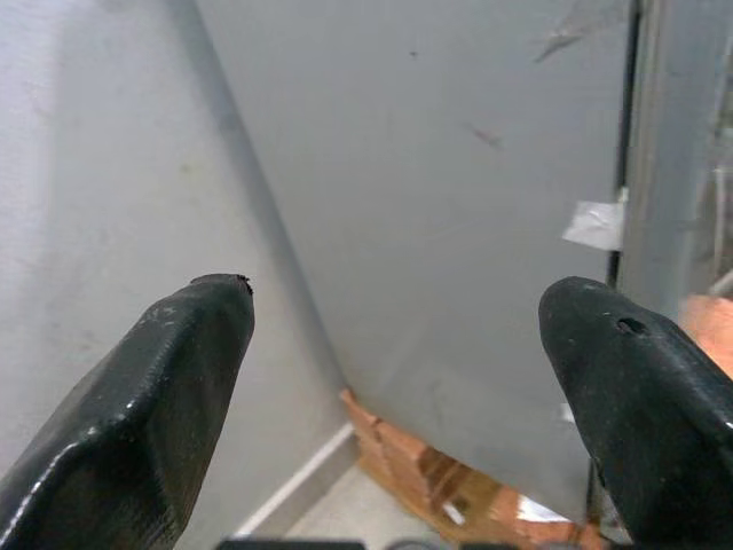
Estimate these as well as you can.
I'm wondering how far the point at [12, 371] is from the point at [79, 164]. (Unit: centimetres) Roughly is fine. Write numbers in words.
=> twenty-four centimetres
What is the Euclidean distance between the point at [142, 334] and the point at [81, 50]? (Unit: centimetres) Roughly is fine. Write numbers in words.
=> fifty-six centimetres
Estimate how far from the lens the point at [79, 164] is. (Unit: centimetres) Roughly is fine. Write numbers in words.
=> fifty-one centimetres
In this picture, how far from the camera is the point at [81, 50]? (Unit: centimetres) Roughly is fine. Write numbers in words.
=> forty-nine centimetres
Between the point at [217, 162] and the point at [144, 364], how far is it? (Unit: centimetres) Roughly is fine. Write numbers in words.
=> sixty-one centimetres
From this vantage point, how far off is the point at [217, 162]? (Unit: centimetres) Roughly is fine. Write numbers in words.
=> sixty-two centimetres
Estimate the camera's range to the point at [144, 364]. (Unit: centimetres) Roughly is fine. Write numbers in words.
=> six centimetres
